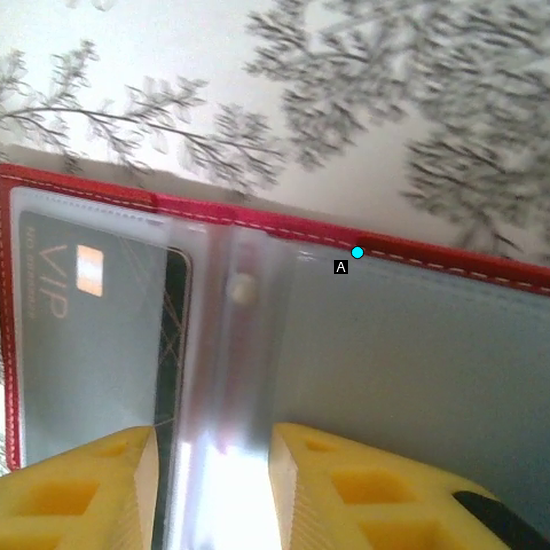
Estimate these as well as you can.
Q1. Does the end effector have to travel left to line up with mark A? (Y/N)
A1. N.

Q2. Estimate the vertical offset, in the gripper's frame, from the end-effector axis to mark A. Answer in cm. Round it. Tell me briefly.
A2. 4 centimeters up.

